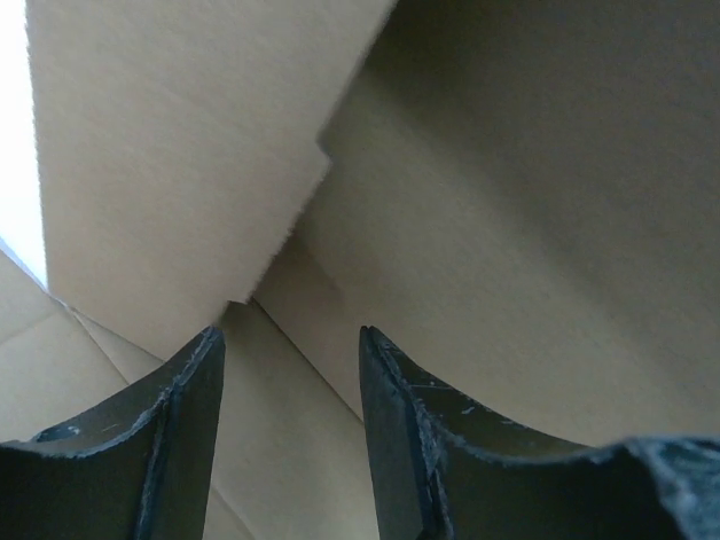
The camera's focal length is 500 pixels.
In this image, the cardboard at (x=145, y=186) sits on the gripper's left.
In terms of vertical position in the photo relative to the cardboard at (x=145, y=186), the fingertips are further down.
